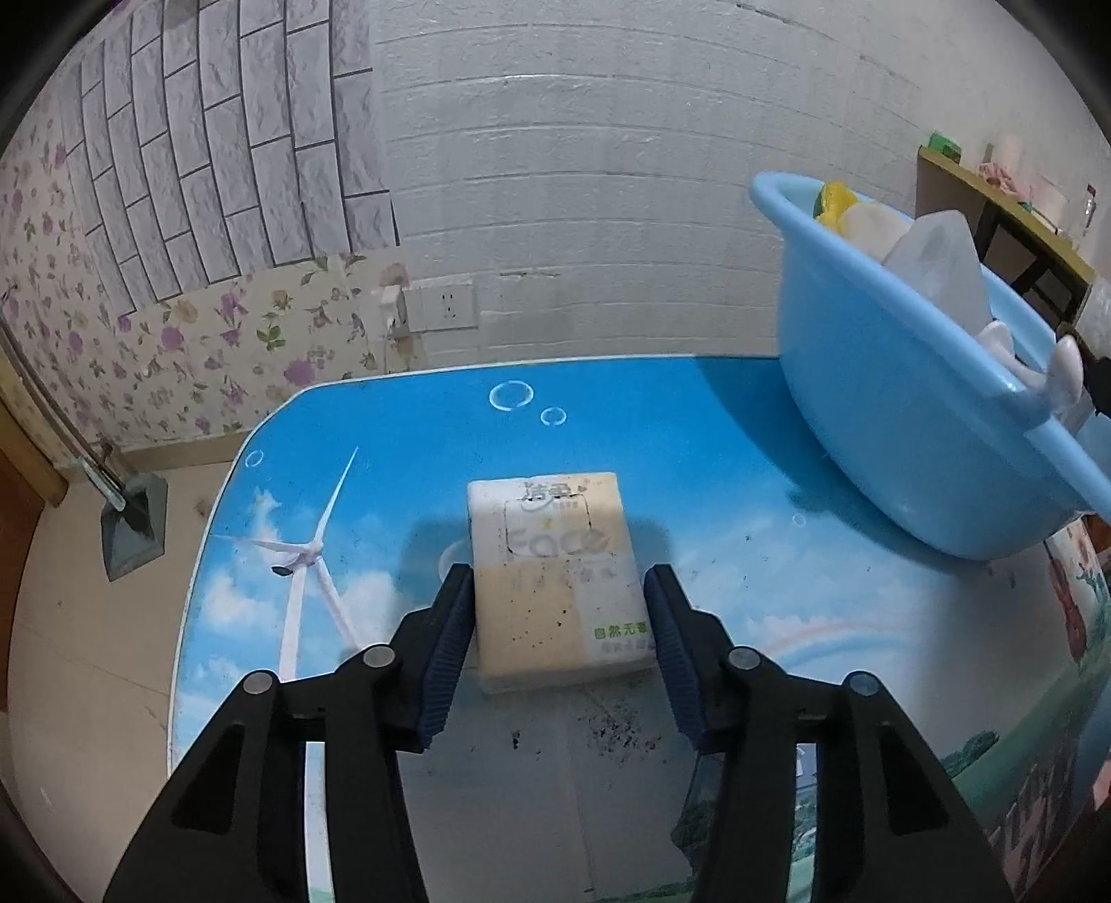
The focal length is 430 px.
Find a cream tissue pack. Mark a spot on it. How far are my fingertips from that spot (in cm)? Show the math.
Where the fingertips would meet: at (557, 575), depth: about 13.1 cm
Cream tissue pack: at (556, 527), depth: about 11.7 cm
Ahead = object depth - fingertip depth = 11.7 - 13.1 = -1.4 cm
Right of the fingertips: about 0.0 cm
Down from the fingertips: about -1.7 cm
Total distance = sqrt(ahead^2 + right^2 + down^2) = sqrt((-1.4)^2 + 0.0^2 + (-1.7)^2) = 2.2 cm
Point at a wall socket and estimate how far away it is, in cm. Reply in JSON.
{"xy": [444, 305], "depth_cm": 64.2}
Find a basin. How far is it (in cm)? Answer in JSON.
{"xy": [889, 430], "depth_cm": 11.3}
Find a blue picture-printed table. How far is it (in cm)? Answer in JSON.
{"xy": [730, 487], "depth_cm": 15.7}
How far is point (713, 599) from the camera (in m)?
0.13
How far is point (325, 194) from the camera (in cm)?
45.2
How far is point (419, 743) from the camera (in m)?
0.06
